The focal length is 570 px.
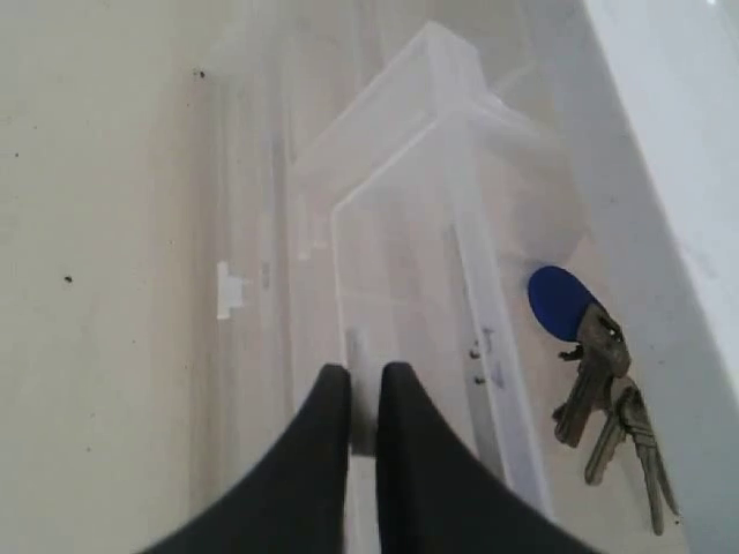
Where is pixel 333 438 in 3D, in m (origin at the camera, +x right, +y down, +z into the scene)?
(-0.005, 0.028, 0.086)

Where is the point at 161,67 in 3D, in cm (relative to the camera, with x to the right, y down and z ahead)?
(-11.6, -10.4, 32.0)

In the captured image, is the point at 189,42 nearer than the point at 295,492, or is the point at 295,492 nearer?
the point at 295,492

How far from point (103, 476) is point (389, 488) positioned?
19.0cm

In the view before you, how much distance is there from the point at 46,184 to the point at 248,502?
0.23 m

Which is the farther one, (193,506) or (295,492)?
(193,506)

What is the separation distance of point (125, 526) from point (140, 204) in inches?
5.59

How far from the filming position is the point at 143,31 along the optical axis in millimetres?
322

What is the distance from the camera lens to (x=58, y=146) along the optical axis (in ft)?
0.85

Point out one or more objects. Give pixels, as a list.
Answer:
- round blue fob (560, 302)

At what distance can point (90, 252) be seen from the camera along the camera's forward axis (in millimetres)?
252

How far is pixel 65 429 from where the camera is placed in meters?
0.22

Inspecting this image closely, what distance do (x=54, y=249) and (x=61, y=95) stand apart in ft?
0.26

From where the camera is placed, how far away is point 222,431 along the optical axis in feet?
0.86

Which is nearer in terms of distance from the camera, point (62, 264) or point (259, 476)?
point (259, 476)

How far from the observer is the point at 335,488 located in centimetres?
7.4

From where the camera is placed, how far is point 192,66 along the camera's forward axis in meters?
0.34

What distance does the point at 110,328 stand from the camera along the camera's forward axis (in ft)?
0.80
